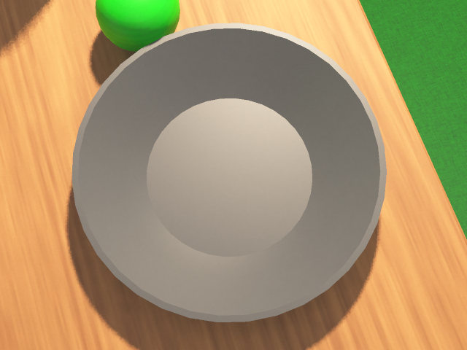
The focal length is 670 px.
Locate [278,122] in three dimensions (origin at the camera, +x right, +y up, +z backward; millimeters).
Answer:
(23, 27, -341)

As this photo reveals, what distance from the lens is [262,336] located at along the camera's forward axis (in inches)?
12.34

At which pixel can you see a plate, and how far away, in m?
(229, 172), 0.333 m

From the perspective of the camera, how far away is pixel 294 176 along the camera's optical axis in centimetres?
33.2

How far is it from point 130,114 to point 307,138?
90 millimetres

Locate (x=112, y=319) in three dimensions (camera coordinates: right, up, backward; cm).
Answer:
(-5.7, -6.9, -31.6)

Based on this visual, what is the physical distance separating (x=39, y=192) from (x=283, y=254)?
0.412ft

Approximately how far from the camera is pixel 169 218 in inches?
12.84

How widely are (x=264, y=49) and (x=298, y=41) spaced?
0.018 m

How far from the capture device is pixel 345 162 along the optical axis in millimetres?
325

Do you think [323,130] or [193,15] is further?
[193,15]

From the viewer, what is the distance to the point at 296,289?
11.80 inches

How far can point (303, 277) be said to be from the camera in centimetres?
30.4

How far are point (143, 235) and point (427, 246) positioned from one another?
0.138 m

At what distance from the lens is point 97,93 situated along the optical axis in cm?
32.4

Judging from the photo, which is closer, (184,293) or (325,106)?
(184,293)

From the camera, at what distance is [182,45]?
335 millimetres
